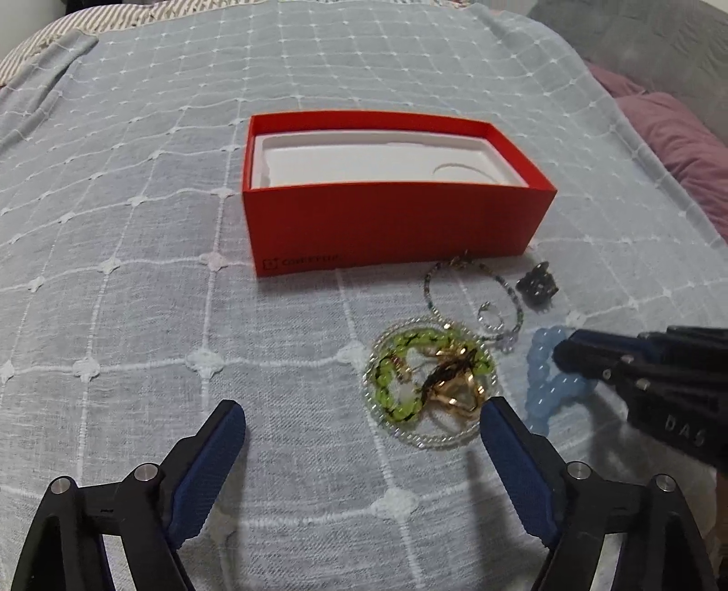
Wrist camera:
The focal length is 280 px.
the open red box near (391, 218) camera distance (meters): 0.161
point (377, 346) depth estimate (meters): 0.150
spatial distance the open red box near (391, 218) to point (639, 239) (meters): 0.294
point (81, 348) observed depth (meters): 0.124
